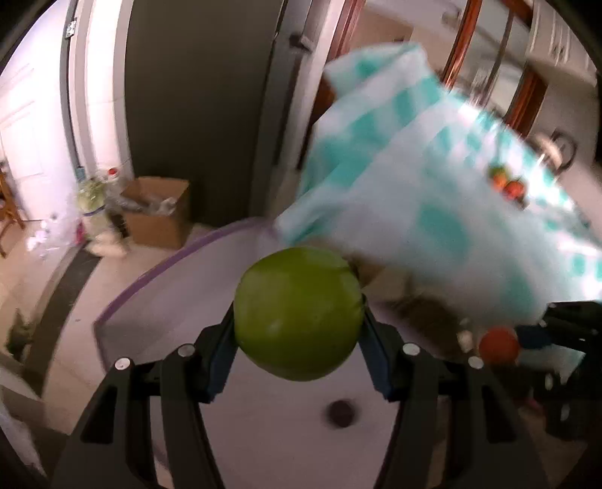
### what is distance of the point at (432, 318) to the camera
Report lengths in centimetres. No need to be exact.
33 cm

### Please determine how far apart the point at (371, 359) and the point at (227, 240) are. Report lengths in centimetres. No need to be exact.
24 cm

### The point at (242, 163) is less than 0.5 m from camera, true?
nope

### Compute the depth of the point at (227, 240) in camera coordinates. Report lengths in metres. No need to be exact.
0.28 m

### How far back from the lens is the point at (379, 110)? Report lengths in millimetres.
260 mm

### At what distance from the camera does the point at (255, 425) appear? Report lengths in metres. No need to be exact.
0.21 m

